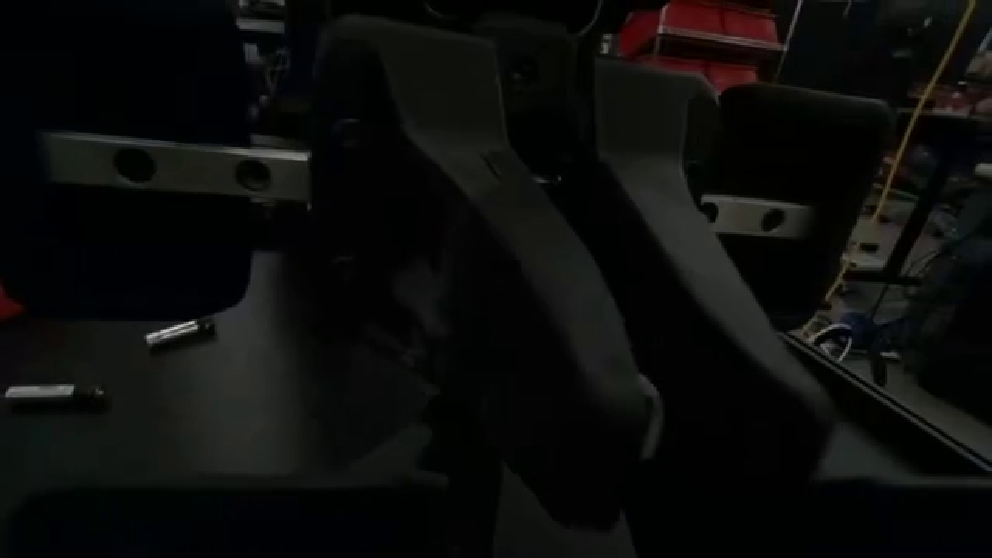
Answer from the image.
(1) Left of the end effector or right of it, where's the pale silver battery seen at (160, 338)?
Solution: left
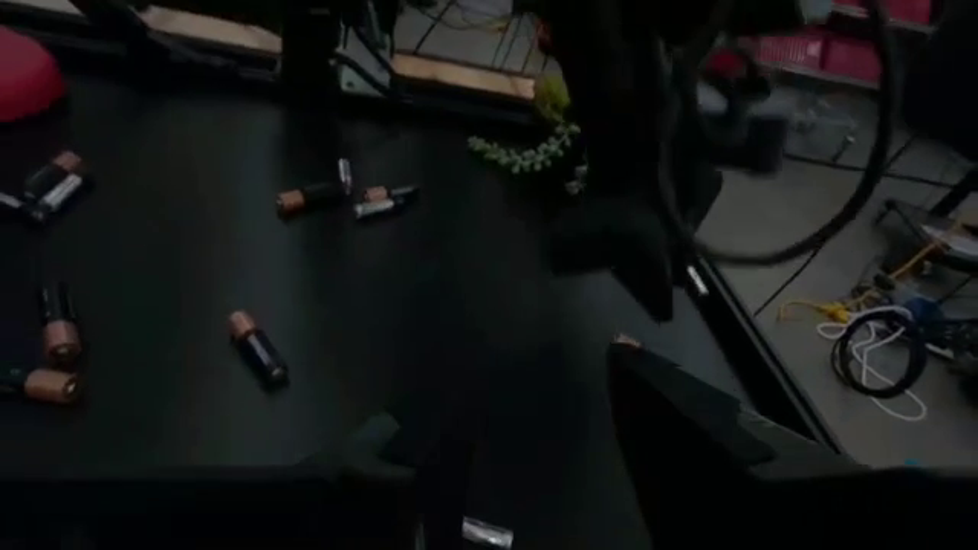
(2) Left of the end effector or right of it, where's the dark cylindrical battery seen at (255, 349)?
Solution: left
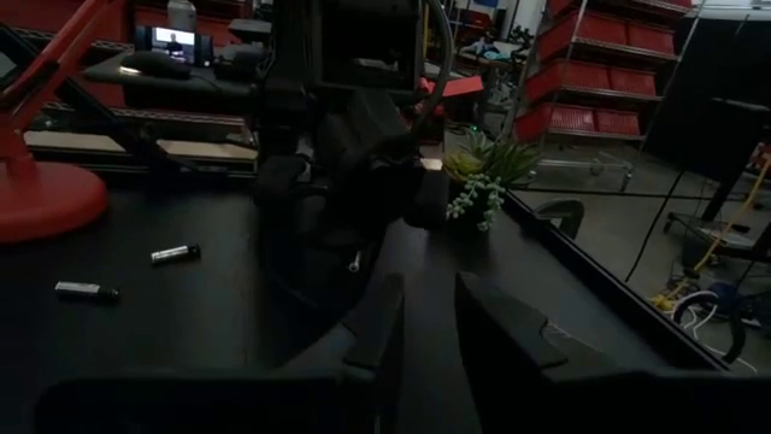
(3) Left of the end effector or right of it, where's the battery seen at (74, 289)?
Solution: left
